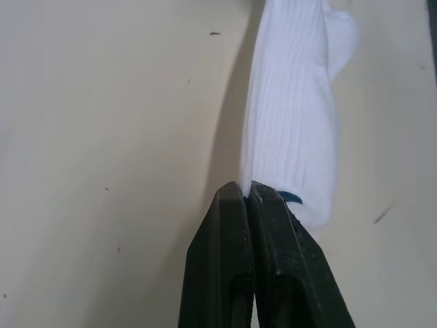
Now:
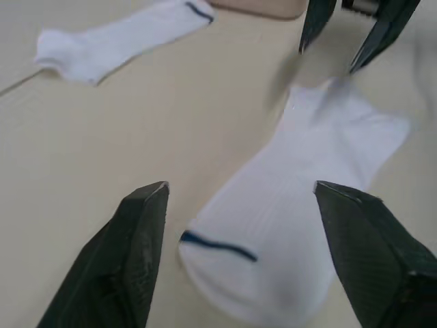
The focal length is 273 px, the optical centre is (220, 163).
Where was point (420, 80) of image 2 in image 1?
out of view
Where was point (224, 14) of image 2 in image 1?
out of view
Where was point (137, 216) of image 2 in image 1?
on the gripper
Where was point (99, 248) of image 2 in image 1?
on the gripper
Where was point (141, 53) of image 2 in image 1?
out of view
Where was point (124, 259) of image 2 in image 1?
on the gripper
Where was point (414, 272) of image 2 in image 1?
on the gripper
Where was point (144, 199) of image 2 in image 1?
on the gripper
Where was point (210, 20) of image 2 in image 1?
out of view
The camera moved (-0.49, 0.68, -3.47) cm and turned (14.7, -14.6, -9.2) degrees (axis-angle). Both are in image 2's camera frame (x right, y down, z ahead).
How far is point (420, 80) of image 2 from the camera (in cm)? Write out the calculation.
In image 1: out of view, so can't triangulate
Depth by eye ≈ 25.2 cm
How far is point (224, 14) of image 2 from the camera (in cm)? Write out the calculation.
In image 1: out of view, so can't triangulate
Depth by eye ≈ 35.6 cm
